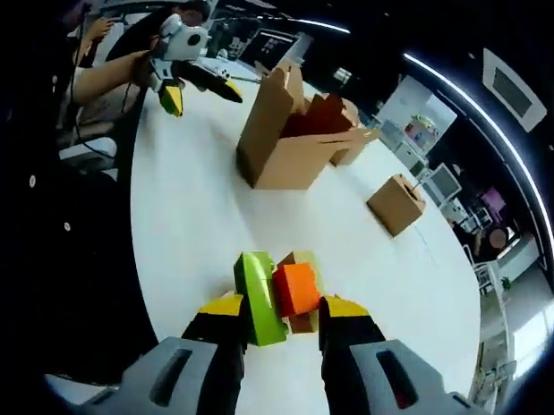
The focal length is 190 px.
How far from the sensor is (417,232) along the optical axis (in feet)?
1.322

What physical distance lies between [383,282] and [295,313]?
0.212m

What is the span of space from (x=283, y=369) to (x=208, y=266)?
0.118 meters

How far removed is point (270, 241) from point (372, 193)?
1.040 ft

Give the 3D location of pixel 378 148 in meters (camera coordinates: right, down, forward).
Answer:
(0.480, -0.286, 0.779)

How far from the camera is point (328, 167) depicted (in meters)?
0.385

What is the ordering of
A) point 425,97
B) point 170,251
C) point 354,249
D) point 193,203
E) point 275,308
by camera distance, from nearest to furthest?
1. point 275,308
2. point 170,251
3. point 193,203
4. point 354,249
5. point 425,97

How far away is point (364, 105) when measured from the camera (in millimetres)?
4408

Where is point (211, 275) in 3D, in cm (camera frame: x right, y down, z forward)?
(-6.0, 6.1, 15.7)

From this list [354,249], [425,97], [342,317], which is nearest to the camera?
[342,317]

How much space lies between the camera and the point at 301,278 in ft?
0.364

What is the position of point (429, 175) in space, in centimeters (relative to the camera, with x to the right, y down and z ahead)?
(200.7, -42.7, 188.2)

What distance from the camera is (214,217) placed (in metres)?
0.196

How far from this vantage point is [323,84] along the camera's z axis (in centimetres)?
450.7

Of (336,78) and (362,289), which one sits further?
(336,78)

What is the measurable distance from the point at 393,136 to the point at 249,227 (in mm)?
3485

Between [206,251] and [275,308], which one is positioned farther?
[206,251]

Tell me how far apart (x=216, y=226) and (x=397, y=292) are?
283 millimetres

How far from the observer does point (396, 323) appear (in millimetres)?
193

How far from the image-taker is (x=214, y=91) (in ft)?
0.882

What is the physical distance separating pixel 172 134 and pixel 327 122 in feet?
0.797

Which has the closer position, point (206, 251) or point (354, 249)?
point (206, 251)

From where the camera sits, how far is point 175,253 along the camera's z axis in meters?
0.154
